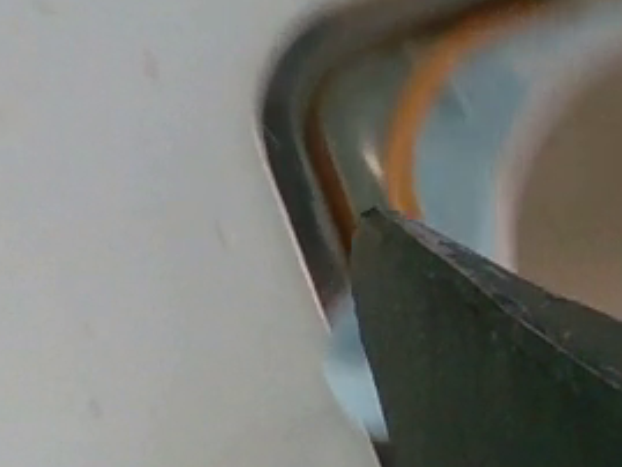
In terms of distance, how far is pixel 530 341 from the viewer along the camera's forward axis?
104 mm

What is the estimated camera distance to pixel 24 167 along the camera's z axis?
11.62 inches

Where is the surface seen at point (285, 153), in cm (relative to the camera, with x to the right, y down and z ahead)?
(-0.8, -2.3, 29.6)

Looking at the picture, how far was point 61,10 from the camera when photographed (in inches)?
11.32

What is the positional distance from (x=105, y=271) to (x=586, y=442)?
0.227 metres

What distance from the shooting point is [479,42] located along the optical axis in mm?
295

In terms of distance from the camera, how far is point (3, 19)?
286 mm

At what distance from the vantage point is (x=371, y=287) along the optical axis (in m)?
0.150

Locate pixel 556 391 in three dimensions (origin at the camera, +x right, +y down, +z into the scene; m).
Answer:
(0.021, 0.014, 0.098)

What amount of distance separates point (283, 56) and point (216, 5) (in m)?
0.025

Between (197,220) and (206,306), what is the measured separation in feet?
0.087

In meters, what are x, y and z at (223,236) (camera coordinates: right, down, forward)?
(-0.027, 0.001, 0.307)

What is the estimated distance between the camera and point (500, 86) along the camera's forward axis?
218 mm

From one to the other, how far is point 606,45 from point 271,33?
5.01 inches

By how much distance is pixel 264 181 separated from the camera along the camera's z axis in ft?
1.001

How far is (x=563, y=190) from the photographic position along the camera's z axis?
9.33 inches
